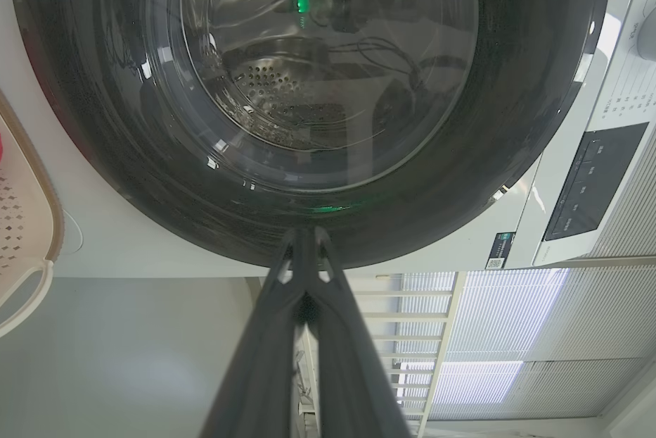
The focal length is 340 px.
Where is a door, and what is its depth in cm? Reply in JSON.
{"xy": [65, 111], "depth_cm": 34.2}
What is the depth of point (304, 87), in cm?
40.0
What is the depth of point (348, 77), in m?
0.388
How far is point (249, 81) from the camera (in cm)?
39.6
